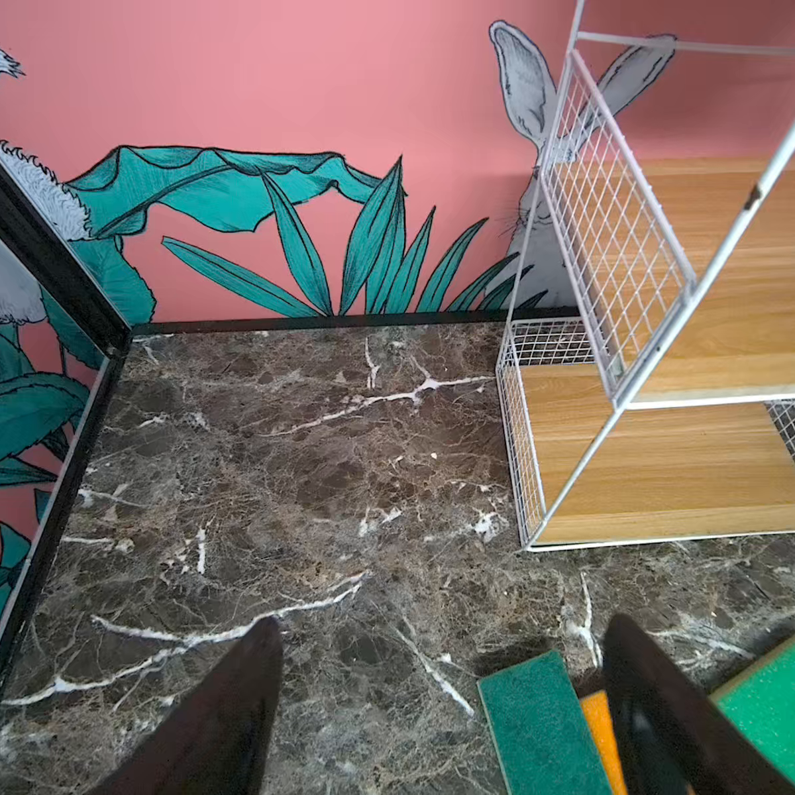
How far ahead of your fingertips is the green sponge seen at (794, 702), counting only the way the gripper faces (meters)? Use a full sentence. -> The green sponge seen at (794, 702) lies ahead of the gripper tips, along the gripper axis, by 0.14 meters.
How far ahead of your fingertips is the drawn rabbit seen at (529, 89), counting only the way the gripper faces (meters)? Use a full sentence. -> The drawn rabbit seen at (529, 89) lies ahead of the gripper tips, along the gripper axis, by 0.41 meters.
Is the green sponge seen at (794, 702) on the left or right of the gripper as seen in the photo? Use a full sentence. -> To center on the green sponge seen at (794, 702), the arm must translate right.
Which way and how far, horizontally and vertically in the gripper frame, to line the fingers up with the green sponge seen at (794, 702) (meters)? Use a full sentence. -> To line the gripper up with the green sponge seen at (794, 702) in its own frame, it should move 0.28 meters right and 0.28 meters down.
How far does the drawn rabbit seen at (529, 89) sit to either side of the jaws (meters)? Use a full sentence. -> The horizontal offset in the image from the tool tip to the drawn rabbit seen at (529, 89) is 0.09 meters right.
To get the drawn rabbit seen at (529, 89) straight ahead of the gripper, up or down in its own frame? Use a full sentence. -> To aim directly at the drawn rabbit seen at (529, 89), the end effector must shift, in its own frame, up.
